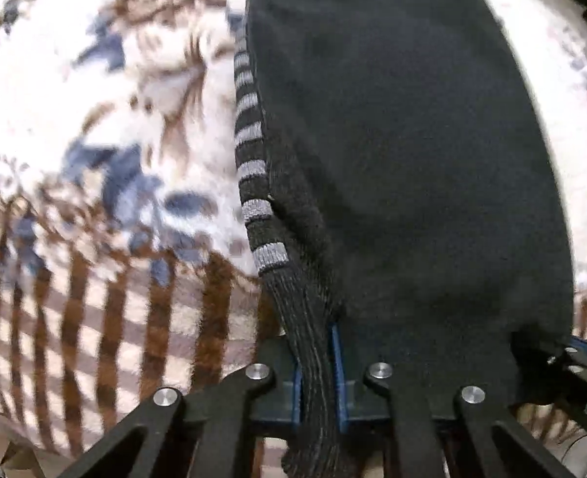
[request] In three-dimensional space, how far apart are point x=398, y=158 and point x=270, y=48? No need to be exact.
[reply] 4 inches
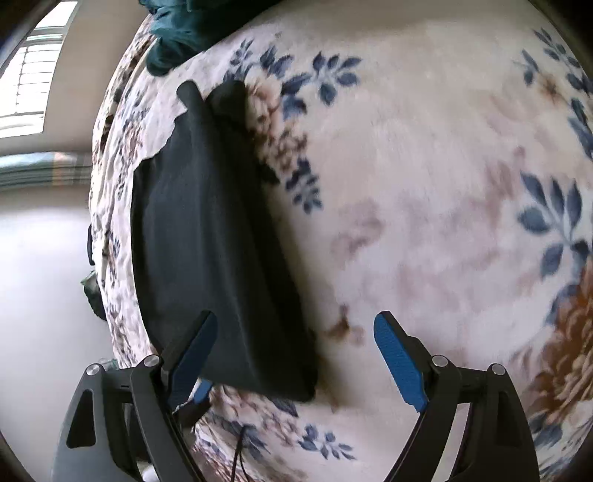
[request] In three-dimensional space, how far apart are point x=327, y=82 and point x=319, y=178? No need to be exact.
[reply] 3 inches
